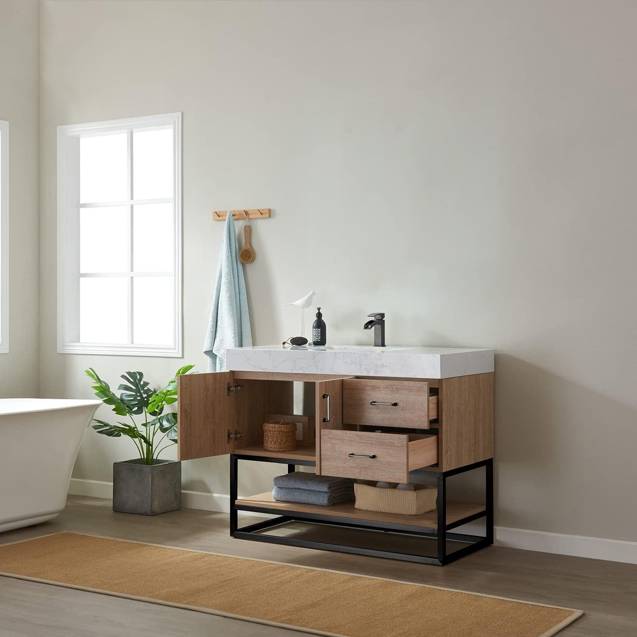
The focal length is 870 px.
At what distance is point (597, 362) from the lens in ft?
11.9

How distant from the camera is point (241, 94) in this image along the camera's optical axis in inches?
177

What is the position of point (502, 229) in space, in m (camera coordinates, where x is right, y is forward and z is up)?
(0.81, 3.83, 0.39)

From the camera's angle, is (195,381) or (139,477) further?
(139,477)

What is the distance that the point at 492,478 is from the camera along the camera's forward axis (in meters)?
3.83

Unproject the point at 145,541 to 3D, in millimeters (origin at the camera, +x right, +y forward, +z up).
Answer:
(-780, 3918, -1008)

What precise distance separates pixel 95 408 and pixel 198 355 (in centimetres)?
63

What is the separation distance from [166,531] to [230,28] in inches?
101

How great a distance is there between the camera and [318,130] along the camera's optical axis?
4285 mm

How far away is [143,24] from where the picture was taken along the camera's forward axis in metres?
4.82

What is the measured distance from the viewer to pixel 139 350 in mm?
4840

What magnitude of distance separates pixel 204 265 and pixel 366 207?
3.26ft

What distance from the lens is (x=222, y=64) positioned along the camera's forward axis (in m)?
4.56

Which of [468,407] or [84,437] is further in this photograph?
[84,437]

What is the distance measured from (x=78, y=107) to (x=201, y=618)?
3.25 meters

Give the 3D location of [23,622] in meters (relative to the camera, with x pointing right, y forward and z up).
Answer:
(-0.97, 2.85, -1.00)

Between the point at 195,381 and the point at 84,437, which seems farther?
the point at 84,437

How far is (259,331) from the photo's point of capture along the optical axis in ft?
14.7

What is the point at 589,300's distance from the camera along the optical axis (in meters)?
3.65

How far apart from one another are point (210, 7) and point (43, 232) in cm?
168

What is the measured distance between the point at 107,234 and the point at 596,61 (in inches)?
147
